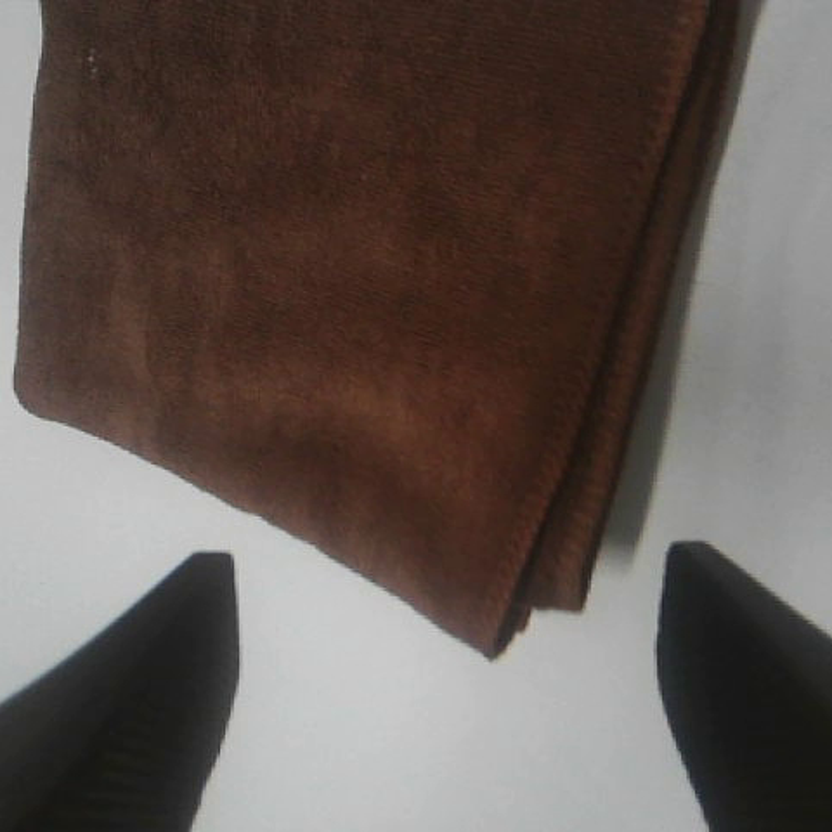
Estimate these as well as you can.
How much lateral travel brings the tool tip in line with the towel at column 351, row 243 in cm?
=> Left 2 centimeters.
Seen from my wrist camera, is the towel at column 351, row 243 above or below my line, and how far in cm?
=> Up 3 centimeters.
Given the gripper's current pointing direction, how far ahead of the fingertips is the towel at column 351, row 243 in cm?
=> 11 centimeters.
